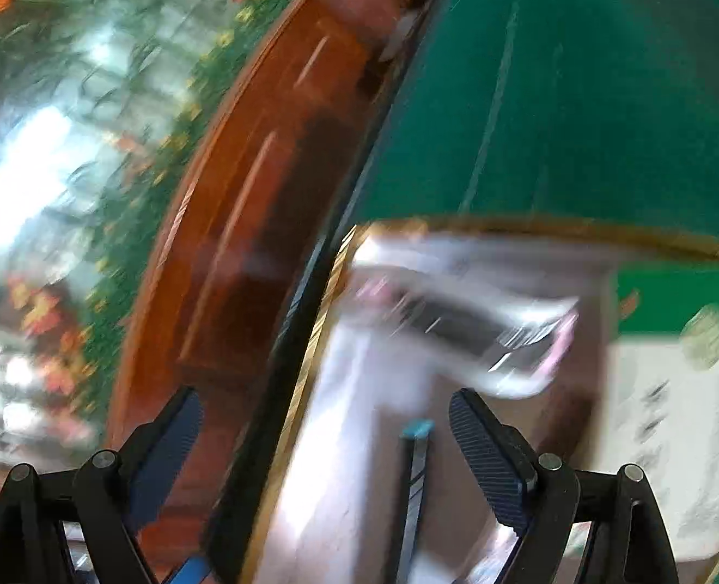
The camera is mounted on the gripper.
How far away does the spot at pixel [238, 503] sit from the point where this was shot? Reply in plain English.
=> Roughly 223 mm from the viewpoint.
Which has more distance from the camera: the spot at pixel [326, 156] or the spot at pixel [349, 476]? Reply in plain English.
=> The spot at pixel [326, 156] is farther.
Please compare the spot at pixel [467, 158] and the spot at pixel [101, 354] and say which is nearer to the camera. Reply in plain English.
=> Going with the spot at pixel [467, 158].
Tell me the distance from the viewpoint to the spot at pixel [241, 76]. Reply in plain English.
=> The camera is 737 mm from the spot at pixel [241, 76].
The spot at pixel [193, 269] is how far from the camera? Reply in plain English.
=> It's roughly 763 mm from the lens.
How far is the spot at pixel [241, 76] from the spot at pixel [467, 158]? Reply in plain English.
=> Around 839 mm, point to point.
